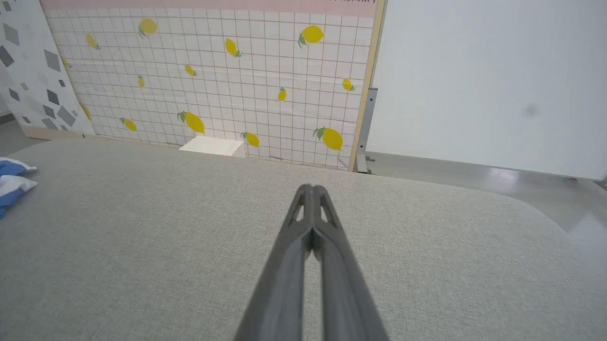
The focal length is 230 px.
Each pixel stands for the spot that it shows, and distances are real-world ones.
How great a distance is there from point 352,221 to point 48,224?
0.390m

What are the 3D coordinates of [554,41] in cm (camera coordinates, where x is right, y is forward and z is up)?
(88.0, 76.8, 44.5)

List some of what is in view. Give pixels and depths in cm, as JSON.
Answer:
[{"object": "bare white wall", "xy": [488, 80], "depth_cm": 87.2}]

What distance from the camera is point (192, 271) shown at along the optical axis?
0.240 m

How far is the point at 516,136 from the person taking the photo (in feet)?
3.136

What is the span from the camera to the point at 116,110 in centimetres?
103.4

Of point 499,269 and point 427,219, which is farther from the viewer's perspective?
point 427,219

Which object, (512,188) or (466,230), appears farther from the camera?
(512,188)

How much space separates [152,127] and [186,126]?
0.178m

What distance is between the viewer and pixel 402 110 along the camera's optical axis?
0.991 meters

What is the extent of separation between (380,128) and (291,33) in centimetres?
54.6

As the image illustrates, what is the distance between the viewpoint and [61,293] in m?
0.213

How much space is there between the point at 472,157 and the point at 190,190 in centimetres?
115.8

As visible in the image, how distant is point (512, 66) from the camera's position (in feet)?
2.735

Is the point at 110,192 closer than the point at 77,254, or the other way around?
the point at 77,254

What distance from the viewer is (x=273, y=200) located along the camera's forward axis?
344 mm

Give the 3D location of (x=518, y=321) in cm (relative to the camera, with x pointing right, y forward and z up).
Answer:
(20.8, 21.5, -14.8)

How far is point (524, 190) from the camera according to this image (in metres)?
1.003
